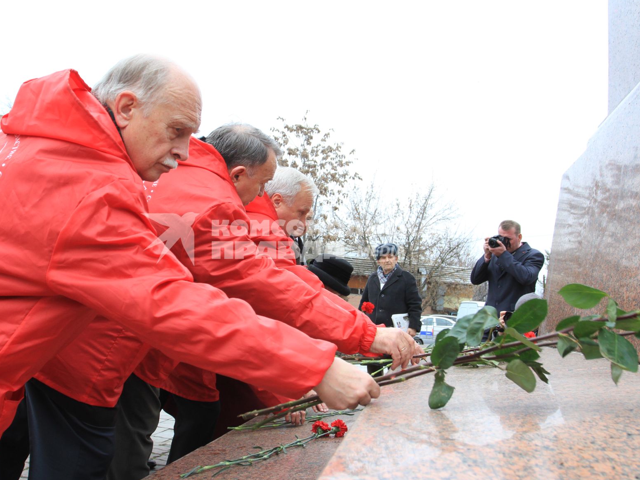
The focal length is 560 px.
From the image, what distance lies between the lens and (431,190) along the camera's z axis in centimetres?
2539

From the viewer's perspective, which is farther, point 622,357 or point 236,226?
point 236,226

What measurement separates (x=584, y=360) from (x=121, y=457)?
201 centimetres

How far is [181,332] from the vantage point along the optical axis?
1.29 metres

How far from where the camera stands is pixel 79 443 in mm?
1816

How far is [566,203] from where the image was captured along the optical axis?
12.9 feet

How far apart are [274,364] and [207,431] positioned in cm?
168

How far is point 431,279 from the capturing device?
30623 mm

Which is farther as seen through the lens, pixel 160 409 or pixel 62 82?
pixel 160 409

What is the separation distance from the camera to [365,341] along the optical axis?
212 centimetres

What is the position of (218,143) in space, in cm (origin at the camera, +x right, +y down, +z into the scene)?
(-49, -46, 265)

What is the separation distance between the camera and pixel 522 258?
535 centimetres

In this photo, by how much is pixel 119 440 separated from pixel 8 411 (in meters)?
1.22

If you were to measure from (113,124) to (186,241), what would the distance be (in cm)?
66

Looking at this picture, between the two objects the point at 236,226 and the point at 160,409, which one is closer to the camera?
the point at 236,226

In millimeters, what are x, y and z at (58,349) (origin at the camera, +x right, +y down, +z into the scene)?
(-697, 291, 1462)

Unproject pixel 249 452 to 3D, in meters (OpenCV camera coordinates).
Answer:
(-0.25, 0.76, 1.99)

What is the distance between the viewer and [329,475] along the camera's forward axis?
2.85ft

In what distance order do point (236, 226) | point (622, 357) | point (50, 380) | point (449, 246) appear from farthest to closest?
point (449, 246), point (236, 226), point (50, 380), point (622, 357)

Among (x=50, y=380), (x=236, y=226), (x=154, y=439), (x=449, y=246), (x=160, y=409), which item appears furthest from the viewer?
(x=449, y=246)

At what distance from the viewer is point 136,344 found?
1.93 m

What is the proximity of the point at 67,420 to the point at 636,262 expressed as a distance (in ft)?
7.15

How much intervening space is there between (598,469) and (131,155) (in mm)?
1374
